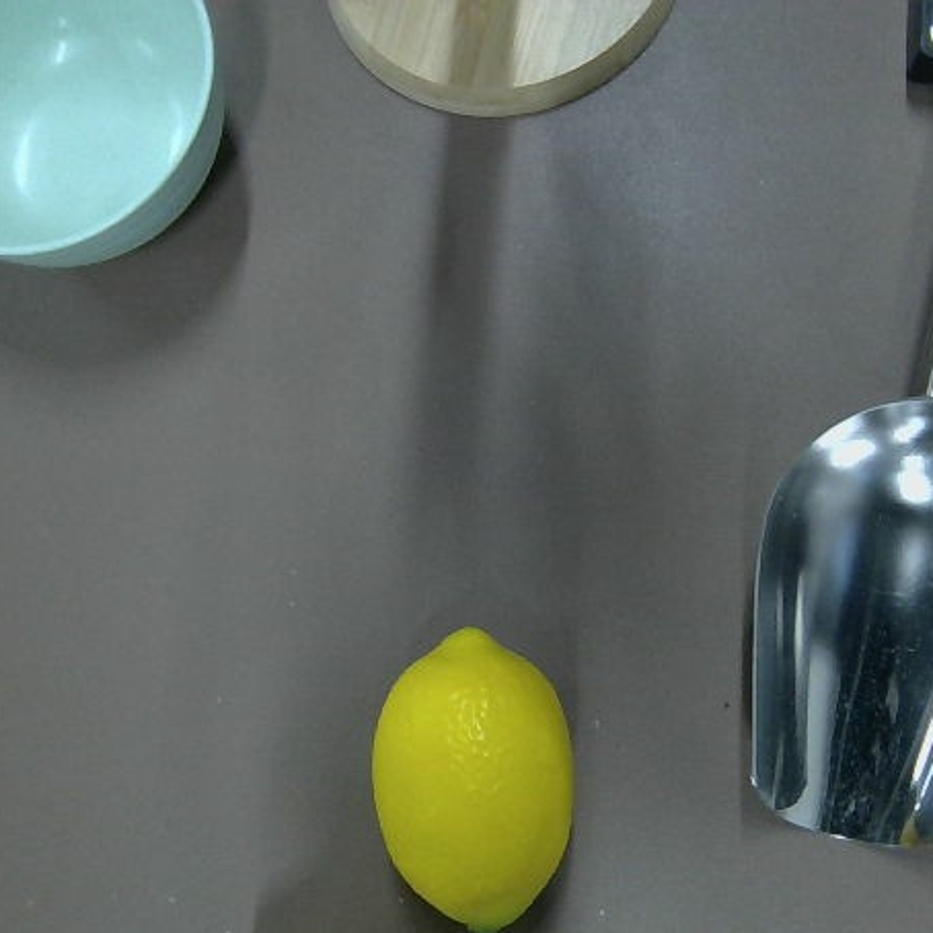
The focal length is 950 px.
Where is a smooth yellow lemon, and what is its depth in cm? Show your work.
Pixel: (473, 744)
Endpoints: (472, 629), (472, 929)
Size in the image = 929 - 629 = 300 px
Real size ≈ 9.1 cm
Distance from the camera = focal length · real size / size in the image = 950 · 9.1 / 300 = 28.8 cm
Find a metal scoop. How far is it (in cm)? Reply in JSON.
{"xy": [921, 570], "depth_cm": 30.7}
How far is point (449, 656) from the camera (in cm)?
30.3
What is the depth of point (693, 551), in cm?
34.5
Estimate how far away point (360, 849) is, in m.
0.342
